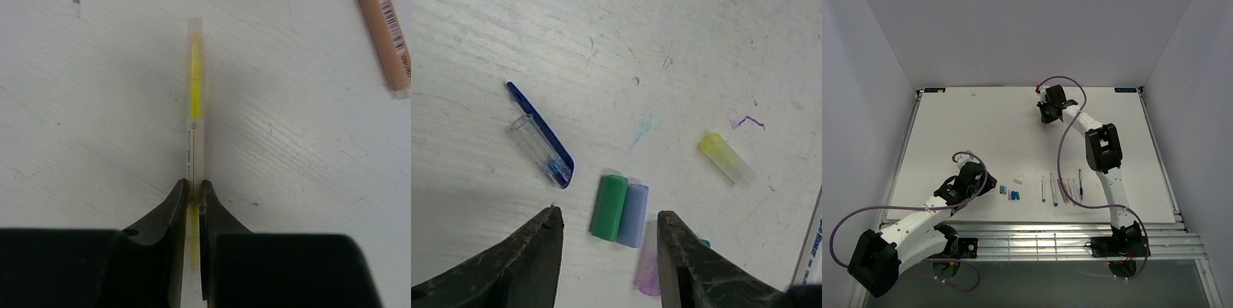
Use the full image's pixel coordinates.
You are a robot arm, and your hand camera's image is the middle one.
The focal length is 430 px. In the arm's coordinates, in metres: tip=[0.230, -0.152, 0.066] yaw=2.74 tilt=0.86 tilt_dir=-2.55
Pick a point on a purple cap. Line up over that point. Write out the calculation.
Purple cap: pixel (647, 274)
Going straight down, the gripper lands at: (548, 188)
Error right in the image: about 0.052 m
Error up in the image: about -0.053 m
Image right, in the arm's axes = (cos(yaw), sin(yaw)) = (cos(2.74), sin(2.74)) = (-0.920, 0.391)
Image up, in the arm's axes = (-sin(yaw), cos(yaw)) = (-0.391, -0.920)
Move = error right * image right + error up * image up = 0.052 * (-0.920, 0.391) + (-0.053) * (-0.391, -0.920) = (-0.027, 0.069) m
New position = tip + move = (0.230, -0.152) + (-0.027, 0.069) = (0.203, -0.083) m
Distance to move = sqrt((-0.027)^2 + 0.069^2) = 0.074 m
Lined up before moving (within 0.02 m)? 0.074 >= 0.02, so no
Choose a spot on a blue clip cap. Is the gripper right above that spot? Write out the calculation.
Blue clip cap: pixel (539, 134)
Going straight down, the gripper lands at: (548, 188)
Error right in the image: about -0.005 m
Error up in the image: about 0.024 m
Image right, in the arm's axes = (cos(yaw), sin(yaw)) = (cos(2.74), sin(2.74)) = (-0.920, 0.391)
Image up, in the arm's axes = (-sin(yaw), cos(yaw)) = (-0.391, -0.920)
Move = error right * image right + error up * image up = -0.005 * (-0.920, 0.391) + 0.024 * (-0.391, -0.920) = (-0.005, -0.024) m
New position = tip + move = (0.230, -0.152) + (-0.005, -0.024) = (0.225, -0.176) m
Distance to move = sqrt((-0.005)^2 + (-0.024)^2) = 0.025 m
Lined up (within 0.02 m)? 0.025 >= 0.02, so no
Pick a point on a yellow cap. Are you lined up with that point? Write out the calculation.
Yellow cap: pixel (725, 154)
Going straight down, the gripper lands at: (548, 188)
Error right in the image: about 0.098 m
Error up in the image: about 0.008 m
Image right, in the arm's axes = (cos(yaw), sin(yaw)) = (cos(2.74), sin(2.74)) = (-0.920, 0.391)
Image up, in the arm's axes = (-sin(yaw), cos(yaw)) = (-0.391, -0.920)
Move = error right * image right + error up * image up = 0.098 * (-0.920, 0.391) + 0.008 * (-0.391, -0.920) = (-0.093, 0.031) m
New position = tip + move = (0.230, -0.152) + (-0.093, 0.031) = (0.137, -0.121) m
Distance to move = sqrt((-0.093)^2 + 0.031^2) = 0.098 m
Lined up (within 0.02 m)? 0.098 >= 0.02, so no
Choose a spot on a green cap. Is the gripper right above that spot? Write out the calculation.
Green cap: pixel (608, 207)
Going straight down, the gripper lands at: (548, 188)
Error right in the image: about 0.027 m
Error up in the image: about -0.012 m
Image right, in the arm's axes = (cos(yaw), sin(yaw)) = (cos(2.74), sin(2.74)) = (-0.920, 0.391)
Image up, in the arm's axes = (-sin(yaw), cos(yaw)) = (-0.391, -0.920)
Move = error right * image right + error up * image up = 0.027 * (-0.920, 0.391) + (-0.012) * (-0.391, -0.920) = (-0.020, 0.022) m
New position = tip + move = (0.230, -0.152) + (-0.020, 0.022) = (0.210, -0.130) m
Distance to move = sqrt((-0.020)^2 + 0.022^2) = 0.030 m
Lined up (within 0.02 m)? 0.030 >= 0.02, so no
